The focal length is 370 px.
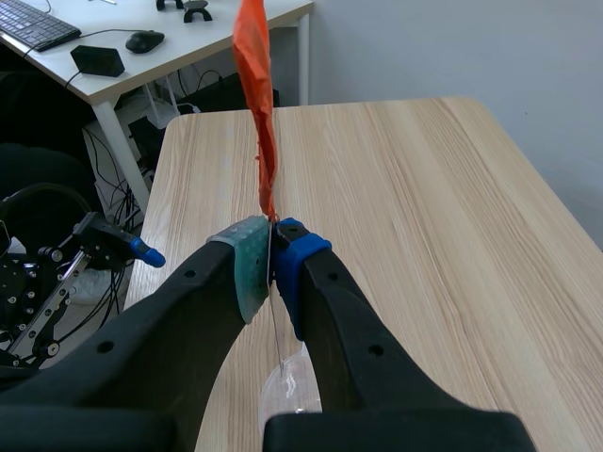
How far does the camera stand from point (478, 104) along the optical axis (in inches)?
27.88

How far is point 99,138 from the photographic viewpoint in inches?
57.10

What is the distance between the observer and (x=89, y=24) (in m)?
1.039

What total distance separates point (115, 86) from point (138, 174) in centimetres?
25.1

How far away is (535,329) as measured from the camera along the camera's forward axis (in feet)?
1.316

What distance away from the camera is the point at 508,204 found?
1.730 ft

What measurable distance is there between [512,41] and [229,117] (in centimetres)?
63.6

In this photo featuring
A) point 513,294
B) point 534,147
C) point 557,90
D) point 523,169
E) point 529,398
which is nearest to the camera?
point 529,398

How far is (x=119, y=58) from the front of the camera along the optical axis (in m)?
0.807

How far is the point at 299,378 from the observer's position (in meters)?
0.373

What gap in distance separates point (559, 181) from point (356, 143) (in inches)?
23.61

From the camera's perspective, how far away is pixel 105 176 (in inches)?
55.94

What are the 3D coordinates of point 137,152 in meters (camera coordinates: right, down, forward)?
(-0.568, -0.240, 1.224)

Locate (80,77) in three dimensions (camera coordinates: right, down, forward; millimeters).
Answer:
(-519, -335, 833)

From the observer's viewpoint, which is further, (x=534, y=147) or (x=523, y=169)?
(x=534, y=147)

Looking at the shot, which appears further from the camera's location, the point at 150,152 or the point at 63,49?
the point at 150,152

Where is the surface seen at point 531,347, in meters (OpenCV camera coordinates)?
(0.239, 0.131, 0.387)

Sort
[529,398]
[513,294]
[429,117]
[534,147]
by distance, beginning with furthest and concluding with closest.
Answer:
[534,147]
[429,117]
[513,294]
[529,398]

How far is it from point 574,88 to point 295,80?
0.856 m

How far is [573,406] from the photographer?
348 millimetres

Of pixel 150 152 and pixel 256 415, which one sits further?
pixel 150 152

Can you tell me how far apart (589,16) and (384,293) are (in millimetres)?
692

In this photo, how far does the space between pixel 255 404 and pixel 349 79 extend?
1.068 metres
